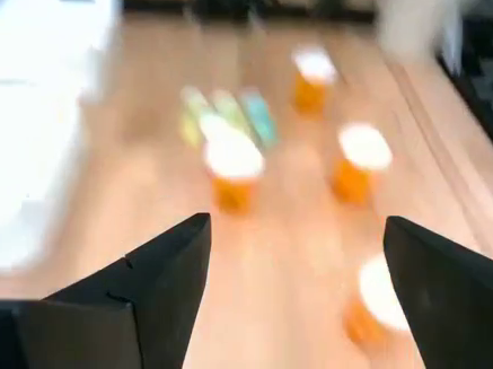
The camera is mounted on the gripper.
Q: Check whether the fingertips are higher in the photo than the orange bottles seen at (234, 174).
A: No.
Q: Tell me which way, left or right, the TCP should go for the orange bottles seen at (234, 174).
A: Left.
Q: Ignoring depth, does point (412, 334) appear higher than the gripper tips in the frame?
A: No.
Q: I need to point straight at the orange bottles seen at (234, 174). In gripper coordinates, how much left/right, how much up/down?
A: 0.040m left and 0.060m down.
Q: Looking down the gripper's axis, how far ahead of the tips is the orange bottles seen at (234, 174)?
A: 0.208m.
